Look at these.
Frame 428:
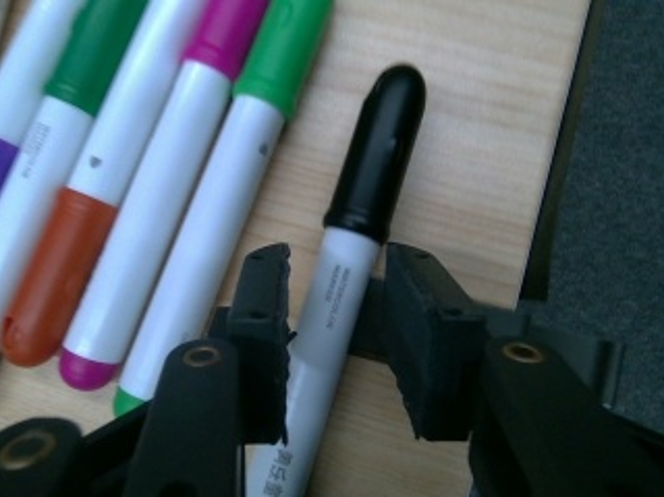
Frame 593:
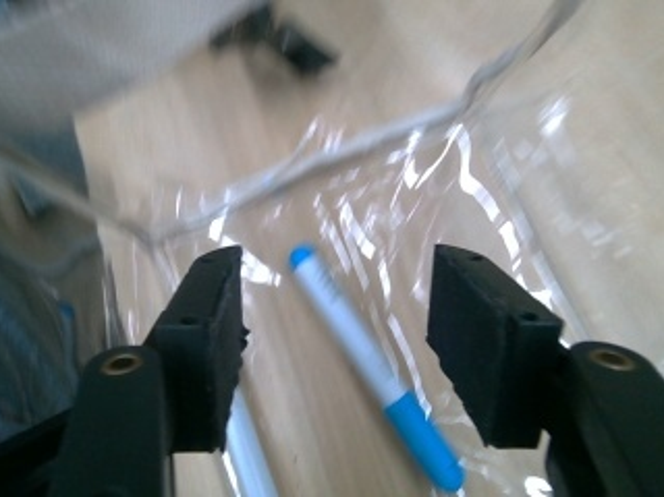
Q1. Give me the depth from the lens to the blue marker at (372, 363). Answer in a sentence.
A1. Its depth is about 0.227 metres.

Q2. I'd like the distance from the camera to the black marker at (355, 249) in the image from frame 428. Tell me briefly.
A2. Looks like 0.116 metres.

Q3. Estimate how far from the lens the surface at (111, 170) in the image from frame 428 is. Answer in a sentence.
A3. The depth is 0.113 metres.

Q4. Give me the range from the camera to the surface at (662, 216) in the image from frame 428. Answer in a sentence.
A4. It's roughly 0.800 metres from the lens.

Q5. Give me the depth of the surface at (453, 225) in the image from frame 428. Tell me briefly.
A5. Depth: 0.128 metres.

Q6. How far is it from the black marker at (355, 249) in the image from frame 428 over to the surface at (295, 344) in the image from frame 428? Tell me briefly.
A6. Straight line: 0.029 metres.

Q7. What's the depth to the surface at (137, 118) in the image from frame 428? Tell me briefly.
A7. 0.117 metres, roughly.

